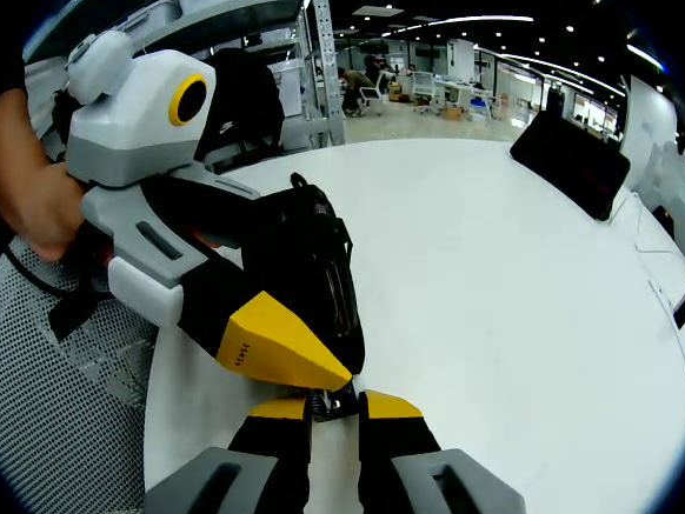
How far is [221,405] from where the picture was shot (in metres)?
0.123

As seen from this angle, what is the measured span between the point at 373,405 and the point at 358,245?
150 mm

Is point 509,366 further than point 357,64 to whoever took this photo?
No

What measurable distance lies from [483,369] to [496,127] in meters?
4.230

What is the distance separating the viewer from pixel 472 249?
20.3 centimetres

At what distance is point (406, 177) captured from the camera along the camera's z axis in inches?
12.23

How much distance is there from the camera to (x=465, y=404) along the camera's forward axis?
0.113 m

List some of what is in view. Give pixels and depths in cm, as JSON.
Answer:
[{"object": "blade", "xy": [331, 402], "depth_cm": 11.3}]

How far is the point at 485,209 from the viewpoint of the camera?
24.6cm

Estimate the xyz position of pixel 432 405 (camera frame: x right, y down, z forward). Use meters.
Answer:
(0.052, 0.083, 0.117)

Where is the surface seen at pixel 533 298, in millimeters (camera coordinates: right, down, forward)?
(157, 31, 158)

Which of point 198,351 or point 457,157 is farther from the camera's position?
point 457,157

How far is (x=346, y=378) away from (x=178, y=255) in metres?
0.086

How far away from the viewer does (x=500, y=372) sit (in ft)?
0.402

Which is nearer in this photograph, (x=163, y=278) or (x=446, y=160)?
(x=163, y=278)

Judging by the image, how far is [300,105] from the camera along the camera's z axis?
0.983m

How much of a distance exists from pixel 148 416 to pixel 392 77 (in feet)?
16.577

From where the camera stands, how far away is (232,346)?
0.263 ft
